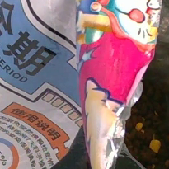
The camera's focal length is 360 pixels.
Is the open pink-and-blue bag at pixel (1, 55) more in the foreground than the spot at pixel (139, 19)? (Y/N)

N

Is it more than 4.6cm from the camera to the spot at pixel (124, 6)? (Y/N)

Y

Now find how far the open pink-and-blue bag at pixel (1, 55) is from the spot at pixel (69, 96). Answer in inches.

1.2in

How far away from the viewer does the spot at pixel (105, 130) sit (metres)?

0.090m

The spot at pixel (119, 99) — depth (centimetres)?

9.2cm

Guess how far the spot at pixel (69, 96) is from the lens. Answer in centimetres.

14.3cm

